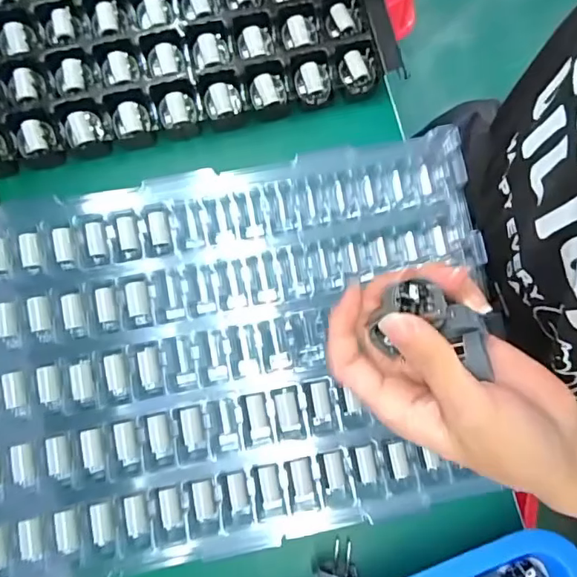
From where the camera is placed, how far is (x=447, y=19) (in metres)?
1.18

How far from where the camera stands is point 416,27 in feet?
3.92

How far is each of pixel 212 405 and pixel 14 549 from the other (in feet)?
0.44

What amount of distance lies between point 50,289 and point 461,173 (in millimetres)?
273

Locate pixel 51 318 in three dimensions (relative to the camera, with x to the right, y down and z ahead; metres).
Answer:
(-0.145, 0.018, 0.319)

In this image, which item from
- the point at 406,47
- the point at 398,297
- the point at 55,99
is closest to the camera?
the point at 398,297

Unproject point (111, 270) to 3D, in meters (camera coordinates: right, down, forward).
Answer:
(-0.110, -0.011, 0.323)

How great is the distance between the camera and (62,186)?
379mm

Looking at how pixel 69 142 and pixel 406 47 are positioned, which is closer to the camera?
pixel 69 142

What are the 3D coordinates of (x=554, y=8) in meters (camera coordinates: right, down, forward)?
(0.605, -0.636, 1.121)

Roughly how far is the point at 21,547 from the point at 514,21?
131.6 centimetres

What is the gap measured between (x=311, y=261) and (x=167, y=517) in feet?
0.58

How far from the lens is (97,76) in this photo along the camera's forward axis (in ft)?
1.19

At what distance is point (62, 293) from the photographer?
32.2 centimetres

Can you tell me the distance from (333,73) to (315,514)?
0.970 ft

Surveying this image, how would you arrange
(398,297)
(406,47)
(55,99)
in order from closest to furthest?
(398,297), (55,99), (406,47)

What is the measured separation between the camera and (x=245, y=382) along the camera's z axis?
32.3 cm

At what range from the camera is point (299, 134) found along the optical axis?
1.267ft

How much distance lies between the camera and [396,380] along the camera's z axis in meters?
0.26

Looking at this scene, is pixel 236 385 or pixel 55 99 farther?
pixel 55 99

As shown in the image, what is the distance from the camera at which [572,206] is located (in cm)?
23.8

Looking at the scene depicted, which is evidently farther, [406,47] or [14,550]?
[406,47]

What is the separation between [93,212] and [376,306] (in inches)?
7.50
